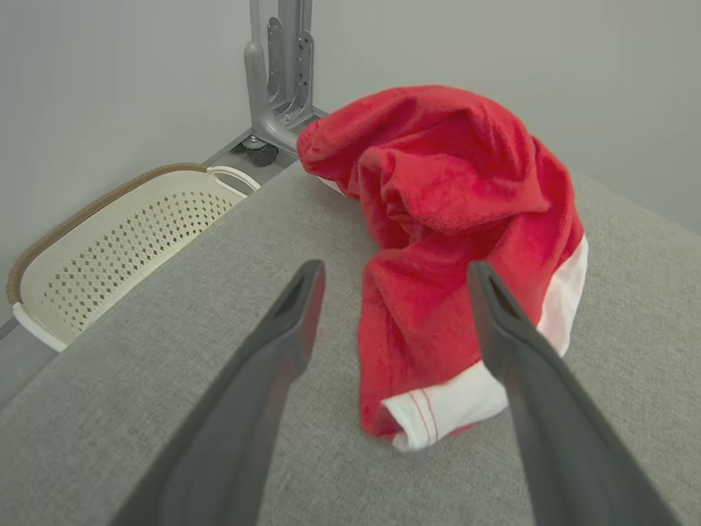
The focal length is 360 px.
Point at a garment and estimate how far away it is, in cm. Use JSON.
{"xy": [444, 240], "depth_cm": 18.1}
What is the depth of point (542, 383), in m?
0.067
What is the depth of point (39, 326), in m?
0.363
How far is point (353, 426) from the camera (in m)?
0.174
